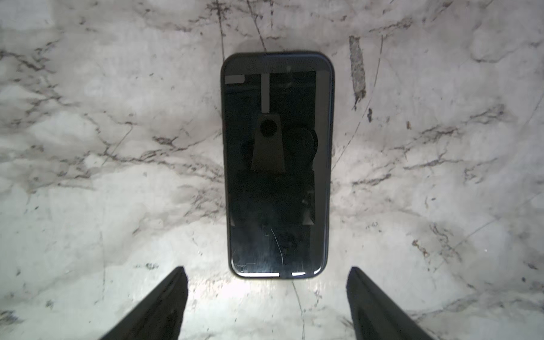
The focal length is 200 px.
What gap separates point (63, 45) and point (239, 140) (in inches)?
5.14

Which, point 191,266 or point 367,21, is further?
point 191,266

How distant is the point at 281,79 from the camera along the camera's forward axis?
131mm

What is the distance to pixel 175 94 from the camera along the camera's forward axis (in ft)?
0.457

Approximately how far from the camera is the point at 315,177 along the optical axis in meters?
0.143

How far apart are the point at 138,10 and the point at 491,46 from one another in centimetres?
24.8

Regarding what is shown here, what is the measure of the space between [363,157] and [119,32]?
0.189 metres

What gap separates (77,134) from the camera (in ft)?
0.457

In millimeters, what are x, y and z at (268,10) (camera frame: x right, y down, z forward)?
(-2, -102, 134)

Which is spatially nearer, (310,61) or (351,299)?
(351,299)

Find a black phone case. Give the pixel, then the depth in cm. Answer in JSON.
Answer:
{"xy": [277, 165], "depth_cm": 14.3}

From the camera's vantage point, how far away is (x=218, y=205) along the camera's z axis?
15.5 centimetres

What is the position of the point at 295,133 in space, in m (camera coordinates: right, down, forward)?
(0.016, -0.024, 0.139)

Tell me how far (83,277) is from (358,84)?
250 mm

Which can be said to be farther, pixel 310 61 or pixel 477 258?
pixel 477 258

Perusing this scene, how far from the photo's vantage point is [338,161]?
155 millimetres

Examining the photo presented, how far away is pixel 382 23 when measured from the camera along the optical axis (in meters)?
0.140

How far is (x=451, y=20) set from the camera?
5.59 inches
